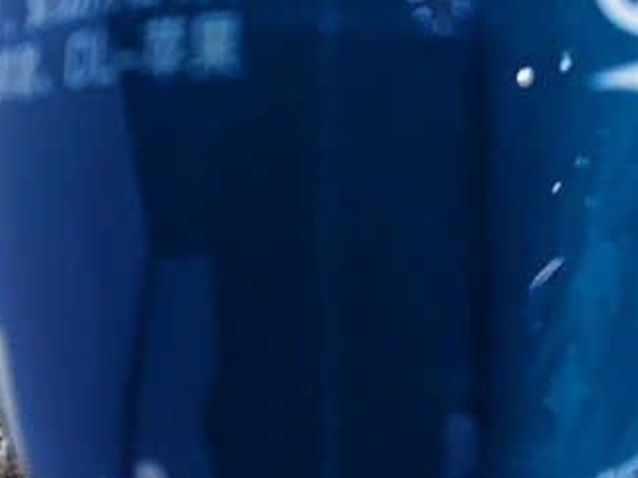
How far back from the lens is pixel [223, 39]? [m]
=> Roughly 0.051 m.
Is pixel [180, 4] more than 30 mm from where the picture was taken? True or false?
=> True
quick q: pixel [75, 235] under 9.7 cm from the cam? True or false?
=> True
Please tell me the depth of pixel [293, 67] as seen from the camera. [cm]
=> It's roughly 5.1 cm from the lens.
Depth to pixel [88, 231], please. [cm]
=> Looks like 5.7 cm.
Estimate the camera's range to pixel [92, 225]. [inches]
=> 2.2 in or so.
